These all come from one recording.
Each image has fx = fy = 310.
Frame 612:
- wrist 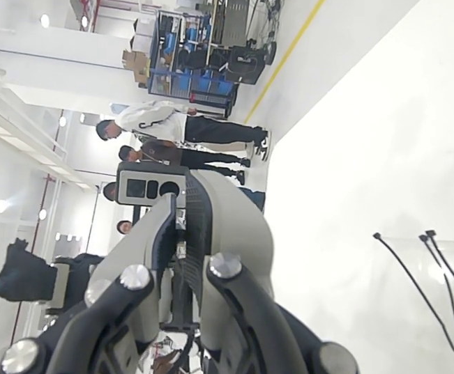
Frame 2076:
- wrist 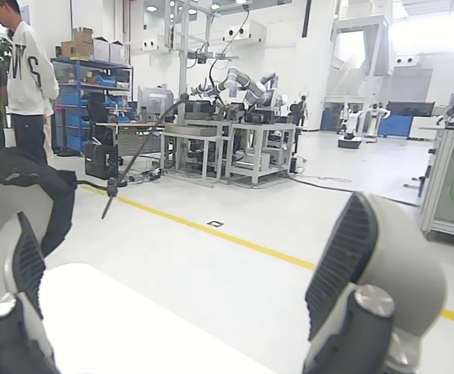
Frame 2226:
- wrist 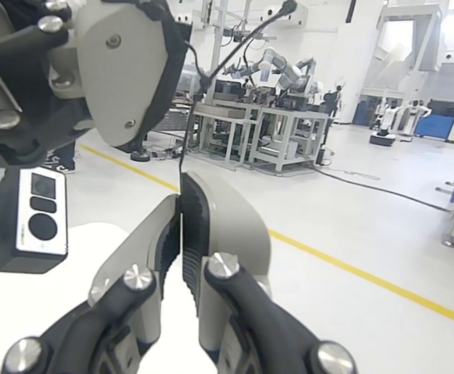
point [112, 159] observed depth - 12 feet
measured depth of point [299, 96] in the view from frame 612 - 9 feet
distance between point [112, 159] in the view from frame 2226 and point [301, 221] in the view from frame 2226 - 8 feet
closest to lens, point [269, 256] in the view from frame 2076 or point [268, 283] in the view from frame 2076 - point [268, 283] in the view from frame 2076
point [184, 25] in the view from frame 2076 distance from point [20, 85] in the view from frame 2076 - 8 feet
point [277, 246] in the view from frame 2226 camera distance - 8 feet
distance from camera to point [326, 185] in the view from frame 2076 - 15 feet
